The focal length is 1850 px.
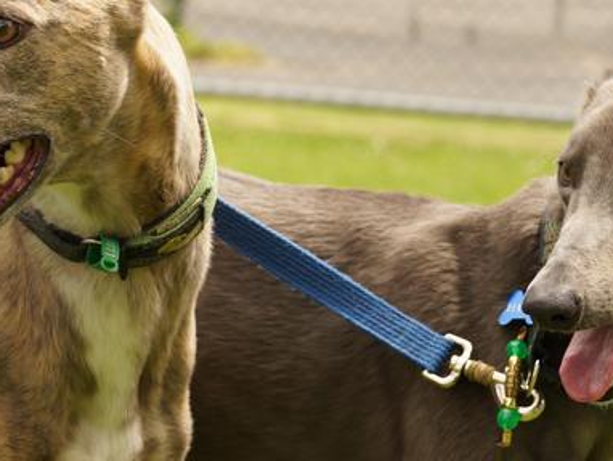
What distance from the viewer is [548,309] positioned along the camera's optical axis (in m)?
3.23

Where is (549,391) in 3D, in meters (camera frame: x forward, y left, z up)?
(3.57, -0.47, -0.31)

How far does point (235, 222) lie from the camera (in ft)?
12.2

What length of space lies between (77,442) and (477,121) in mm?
9250

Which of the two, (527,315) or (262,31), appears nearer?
(527,315)

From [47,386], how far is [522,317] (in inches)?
38.2

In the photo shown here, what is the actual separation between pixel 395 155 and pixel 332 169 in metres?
0.74

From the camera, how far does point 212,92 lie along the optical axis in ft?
39.7

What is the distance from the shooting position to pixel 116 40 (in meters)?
3.00

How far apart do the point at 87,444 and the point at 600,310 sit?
93 cm

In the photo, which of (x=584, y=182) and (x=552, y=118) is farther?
(x=552, y=118)

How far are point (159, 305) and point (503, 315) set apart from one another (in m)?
0.74

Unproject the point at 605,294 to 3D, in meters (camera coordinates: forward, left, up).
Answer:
(3.26, -0.53, -0.11)

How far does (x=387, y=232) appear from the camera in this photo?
397 centimetres

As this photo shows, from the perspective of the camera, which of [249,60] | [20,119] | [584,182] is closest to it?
[20,119]

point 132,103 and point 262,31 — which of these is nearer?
point 132,103

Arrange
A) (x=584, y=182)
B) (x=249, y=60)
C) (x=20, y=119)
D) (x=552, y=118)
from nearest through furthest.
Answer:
1. (x=20, y=119)
2. (x=584, y=182)
3. (x=552, y=118)
4. (x=249, y=60)

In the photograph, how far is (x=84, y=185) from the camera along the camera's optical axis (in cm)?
310

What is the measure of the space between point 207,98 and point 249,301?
8.56 metres

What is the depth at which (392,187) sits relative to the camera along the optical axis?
387 inches

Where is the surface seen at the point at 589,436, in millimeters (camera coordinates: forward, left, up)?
(3570, -545, -396)

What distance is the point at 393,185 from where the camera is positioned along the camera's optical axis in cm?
987

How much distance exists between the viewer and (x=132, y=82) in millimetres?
3057
